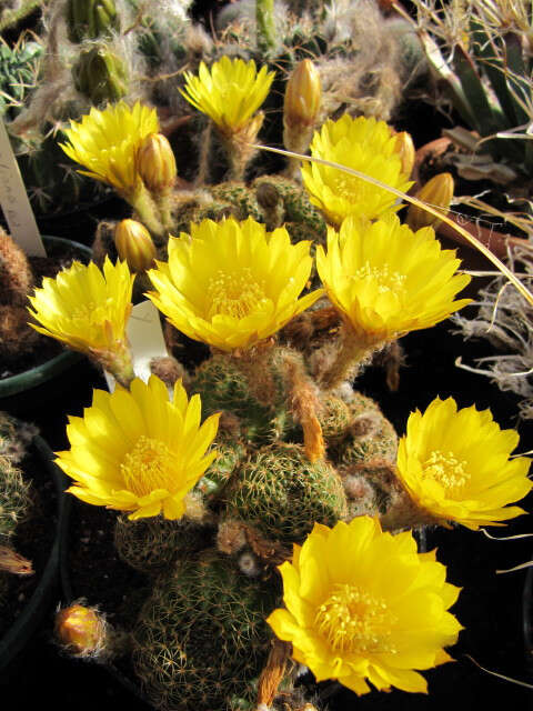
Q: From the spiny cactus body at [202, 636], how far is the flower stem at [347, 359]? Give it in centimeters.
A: 7.7 centimeters
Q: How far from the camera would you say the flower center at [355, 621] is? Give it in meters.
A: 0.213 meters
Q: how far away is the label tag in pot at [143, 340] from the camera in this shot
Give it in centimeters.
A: 27.2 centimeters
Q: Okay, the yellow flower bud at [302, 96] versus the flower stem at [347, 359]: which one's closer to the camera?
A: The flower stem
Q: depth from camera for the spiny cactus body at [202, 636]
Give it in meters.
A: 0.229 meters
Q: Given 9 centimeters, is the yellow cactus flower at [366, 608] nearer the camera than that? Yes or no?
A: No
